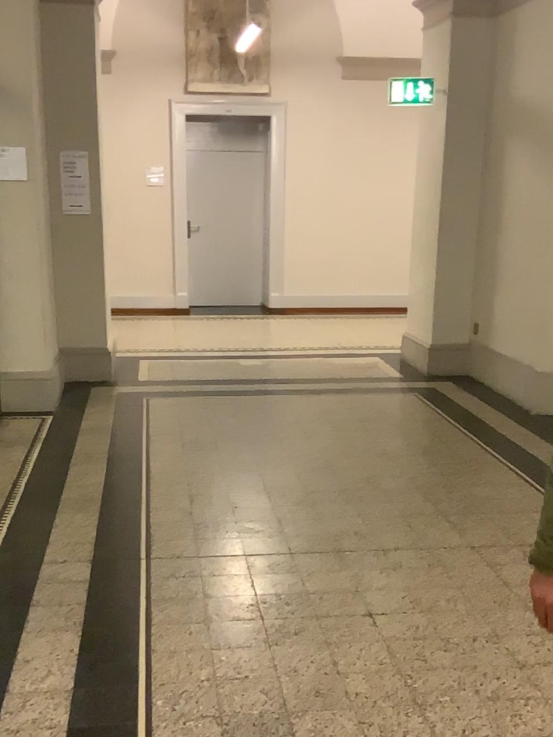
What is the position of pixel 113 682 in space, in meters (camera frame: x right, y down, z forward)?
(-0.51, 0.98, 2.82)

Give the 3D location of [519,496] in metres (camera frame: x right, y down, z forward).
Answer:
(1.26, 0.67, 4.74)

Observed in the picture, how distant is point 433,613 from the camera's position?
3336 mm

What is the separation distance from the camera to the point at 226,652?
301 centimetres

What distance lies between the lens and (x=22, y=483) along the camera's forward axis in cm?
460

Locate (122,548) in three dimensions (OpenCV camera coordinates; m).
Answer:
(-0.66, 0.77, 3.87)

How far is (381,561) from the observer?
3.80 metres

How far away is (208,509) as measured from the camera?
14.4 ft

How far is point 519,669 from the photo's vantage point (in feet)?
9.61

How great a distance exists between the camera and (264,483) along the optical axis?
478 centimetres

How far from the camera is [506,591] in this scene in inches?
139

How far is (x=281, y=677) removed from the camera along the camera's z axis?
9.38 ft
